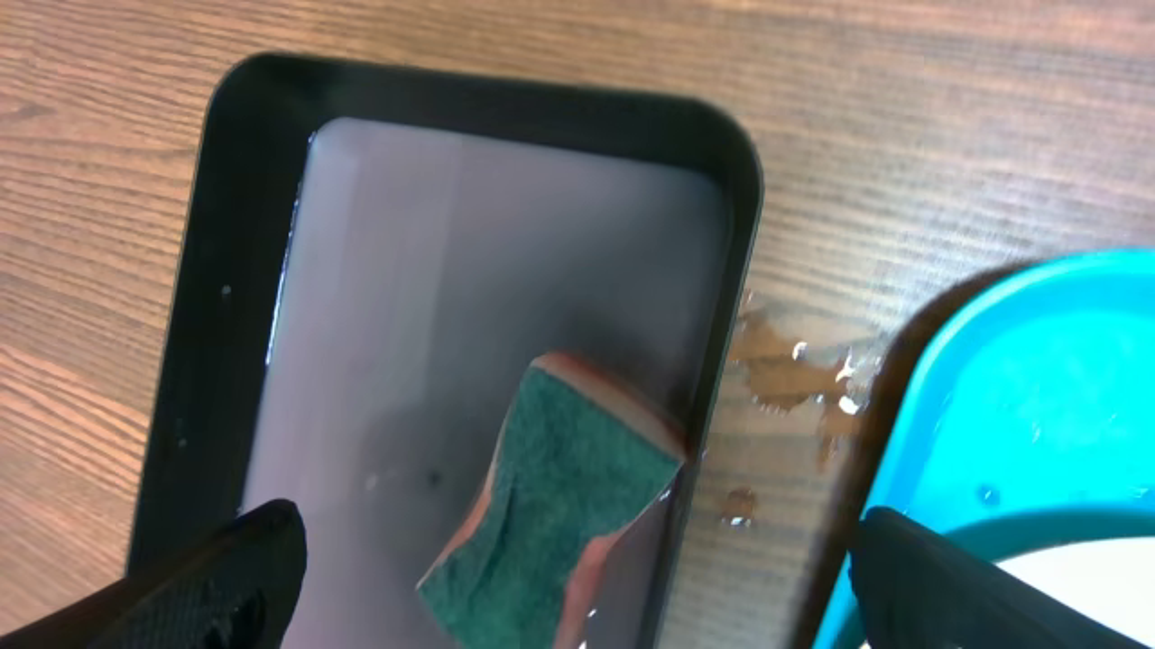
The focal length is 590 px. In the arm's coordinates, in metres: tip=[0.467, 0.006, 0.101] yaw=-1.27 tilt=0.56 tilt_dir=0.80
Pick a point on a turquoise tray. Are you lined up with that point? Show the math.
Turquoise tray: pixel (1016, 467)
Spot straight below the gripper: (650, 454)
Offset right in the picture ~ 0.100 m
Offset up in the picture ~ -0.003 m
Picture right, in the arm's axes = (cos(yaw), sin(yaw)) = (cos(-1.27), sin(-1.27)) = (0.296, -0.955)
Picture up, in the arm's axes = (-sin(yaw), cos(yaw)) = (0.955, 0.296)
Move = offset right * picture right + offset up * picture up = 0.100 * (0.296, -0.955) + (-0.003) * (0.955, 0.296) = (0.027, -0.096) m
Target = tip + move = (0.467, 0.006) + (0.027, -0.096) = (0.494, -0.090) m
Length of the move = sqrt(0.027**2 + (-0.096)**2) = 0.100 m
Lined up (within 0.02 m)? 0.100 >= 0.02, so no
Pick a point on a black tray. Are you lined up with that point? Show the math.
Black tray: pixel (551, 235)
Spot straight below the gripper: (650, 454)
Offset right in the picture ~ -0.040 m
Offset up in the picture ~ 0.069 m
Picture right, in the arm's axes = (cos(yaw), sin(yaw)) = (cos(-1.27), sin(-1.27)) = (0.296, -0.955)
Picture up, in the arm's axes = (-sin(yaw), cos(yaw)) = (0.955, 0.296)
Move = offset right * picture right + offset up * picture up = -0.040 * (0.296, -0.955) + 0.069 * (0.955, 0.296) = (0.054, 0.059) m
Target = tip + move = (0.467, 0.006) + (0.054, 0.059) = (0.521, 0.065) m
Length of the move = sqrt(0.054**2 + 0.059**2) = 0.080 m
Lined up (within 0.02 m)? 0.080 >= 0.02, so no
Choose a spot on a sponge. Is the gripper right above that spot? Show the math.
Sponge: pixel (587, 457)
Spot straight below the gripper: (650, 454)
Offset right in the picture ~ -0.018 m
Offset up in the picture ~ -0.002 m
Picture right, in the arm's axes = (cos(yaw), sin(yaw)) = (cos(-1.27), sin(-1.27)) = (0.296, -0.955)
Picture up, in the arm's axes = (-sin(yaw), cos(yaw)) = (0.955, 0.296)
Move = offset right * picture right + offset up * picture up = -0.018 * (0.296, -0.955) + (-0.002) * (0.955, 0.296) = (-0.007, 0.017) m
Target = tip + move = (0.467, 0.006) + (-0.007, 0.017) = (0.460, 0.023) m
Length of the move = sqrt((-0.007)**2 + 0.017**2) = 0.018 m
Lined up (within 0.02 m)? 0.018 < 0.02, so yes
